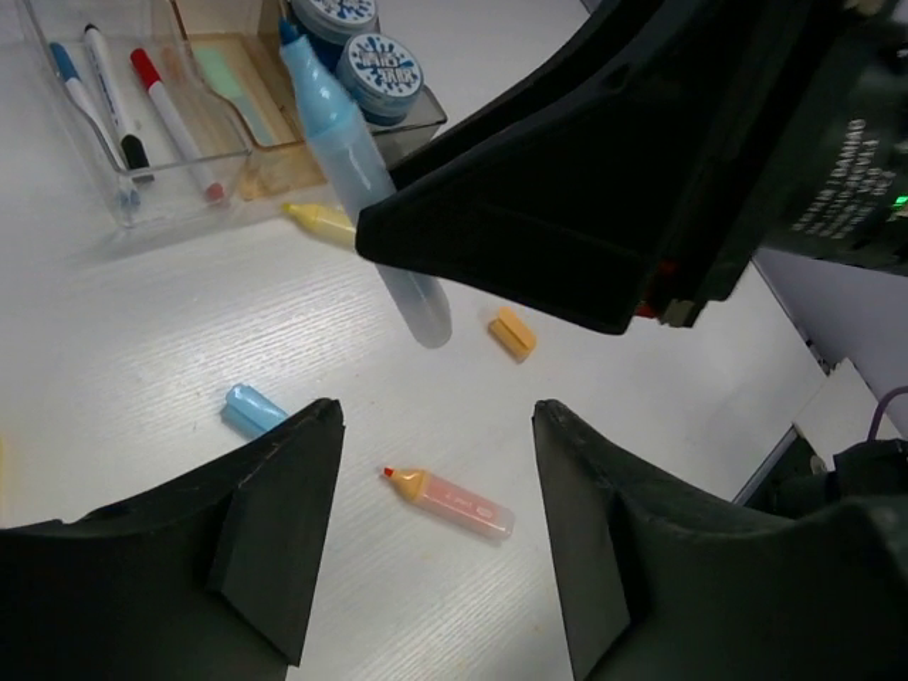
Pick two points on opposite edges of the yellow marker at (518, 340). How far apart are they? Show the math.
Physical span ≈ 3.9 cm
Edge pixels: (498, 318), (530, 353)
Apparent span = √((530 − 498)² + (353 − 318)²) = 47 px
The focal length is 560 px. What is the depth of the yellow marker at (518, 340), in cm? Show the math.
Distance = focal length × physical span ÷ apparent span = 560 × 3.9 ÷ 47 = 46.5 cm
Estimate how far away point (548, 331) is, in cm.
49.8
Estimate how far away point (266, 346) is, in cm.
36.9
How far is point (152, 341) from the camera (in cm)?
33.7
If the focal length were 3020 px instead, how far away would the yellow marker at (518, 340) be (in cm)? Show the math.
Distance = focal length × physical span ÷ apparent span = 3020 × 3.9 ÷ 47 = 250.6 cm
